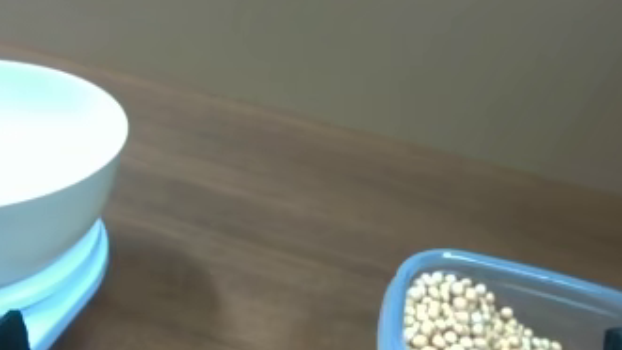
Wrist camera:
Check if the spot at 185,102 is closer to camera than the spot at 25,104. True or false?
Answer: false
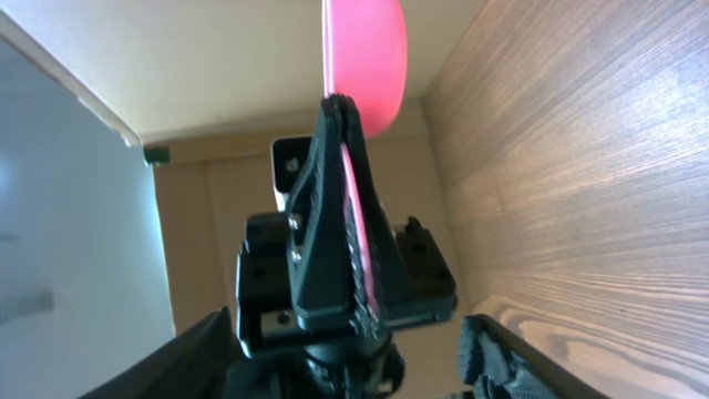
Check if the spot at 699,256 is closer to camera than the spot at 278,326. True or false?
Answer: false
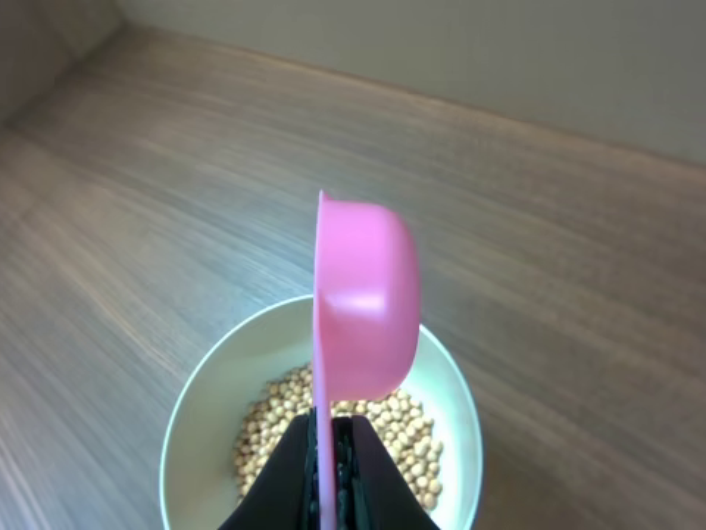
Check if the spot at 230,189 is closer to camera than the spot at 389,296. True or false?
Answer: false
